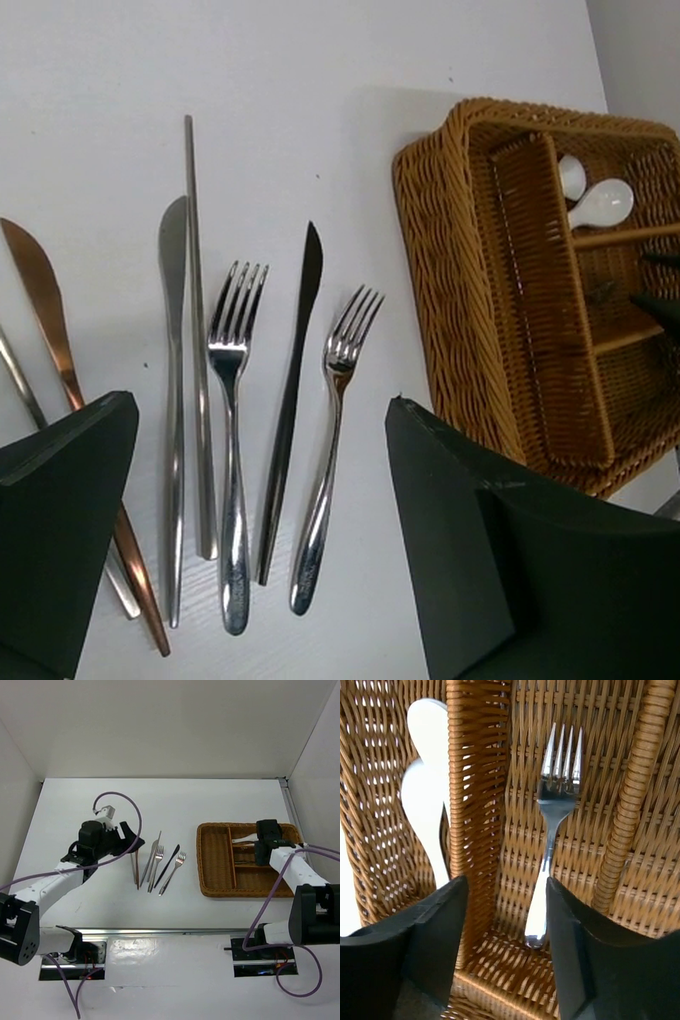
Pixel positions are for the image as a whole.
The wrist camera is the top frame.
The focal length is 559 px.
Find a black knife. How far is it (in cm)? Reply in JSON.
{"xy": [300, 356], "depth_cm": 32.8}
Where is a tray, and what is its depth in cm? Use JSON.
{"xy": [435, 284], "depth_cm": 37.6}
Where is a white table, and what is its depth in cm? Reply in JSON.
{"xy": [252, 59], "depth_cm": 33.2}
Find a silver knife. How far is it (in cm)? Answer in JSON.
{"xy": [173, 369], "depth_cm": 28.1}
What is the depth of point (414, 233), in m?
0.385
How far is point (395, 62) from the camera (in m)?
0.410
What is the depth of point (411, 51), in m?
0.422
